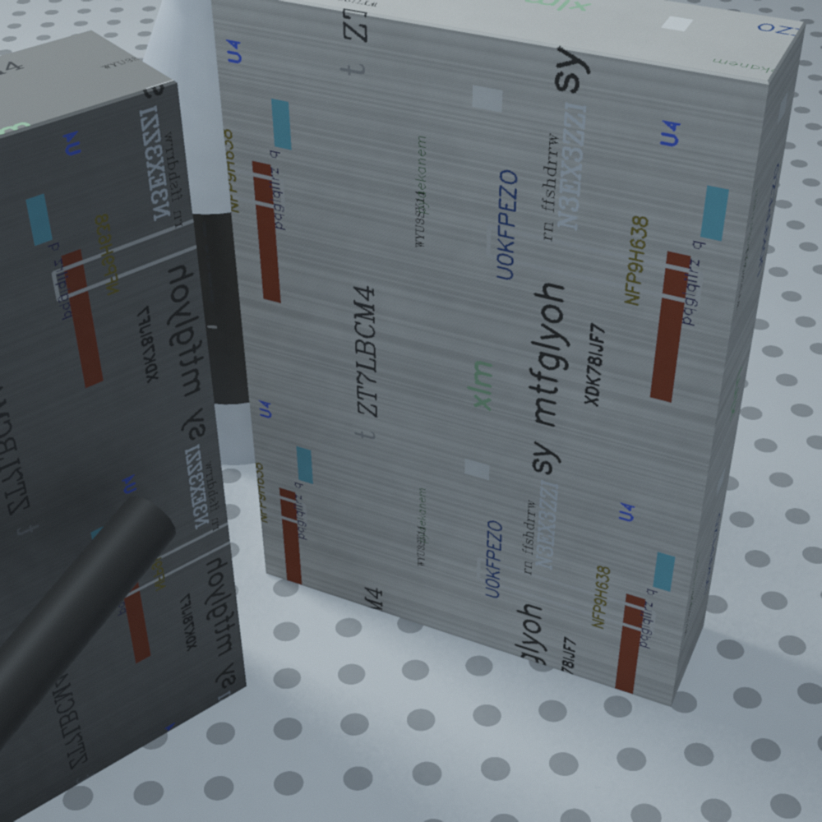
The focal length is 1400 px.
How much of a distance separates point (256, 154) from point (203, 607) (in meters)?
0.18

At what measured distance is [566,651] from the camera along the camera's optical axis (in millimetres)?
613

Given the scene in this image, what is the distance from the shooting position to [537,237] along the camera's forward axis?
49.9 centimetres

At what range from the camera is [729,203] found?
459mm

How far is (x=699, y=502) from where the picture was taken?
535mm

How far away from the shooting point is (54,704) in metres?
0.54

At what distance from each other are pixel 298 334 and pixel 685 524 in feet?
0.57

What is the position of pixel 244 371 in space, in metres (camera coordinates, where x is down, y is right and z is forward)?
(-0.020, -0.083, 0.703)

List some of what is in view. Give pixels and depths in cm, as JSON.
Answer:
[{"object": "box", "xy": [504, 306], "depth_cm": 52.2}]

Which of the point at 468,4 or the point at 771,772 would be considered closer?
the point at 468,4

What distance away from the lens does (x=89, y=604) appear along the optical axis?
1.543 ft

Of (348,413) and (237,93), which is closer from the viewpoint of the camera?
(237,93)

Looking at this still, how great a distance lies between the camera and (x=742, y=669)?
2.043 feet

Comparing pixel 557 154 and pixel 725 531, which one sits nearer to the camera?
pixel 557 154

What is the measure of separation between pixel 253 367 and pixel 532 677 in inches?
7.21

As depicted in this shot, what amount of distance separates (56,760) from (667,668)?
25.4 centimetres

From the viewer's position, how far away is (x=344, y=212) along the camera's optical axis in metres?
0.53

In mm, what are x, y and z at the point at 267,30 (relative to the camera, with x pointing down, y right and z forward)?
(-135, -51, 498)
